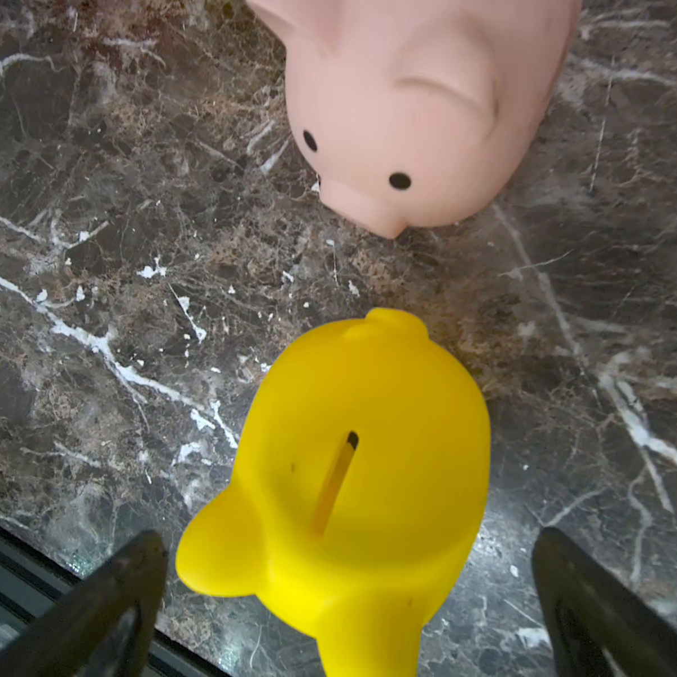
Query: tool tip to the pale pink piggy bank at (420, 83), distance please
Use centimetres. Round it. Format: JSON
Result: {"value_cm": 12}
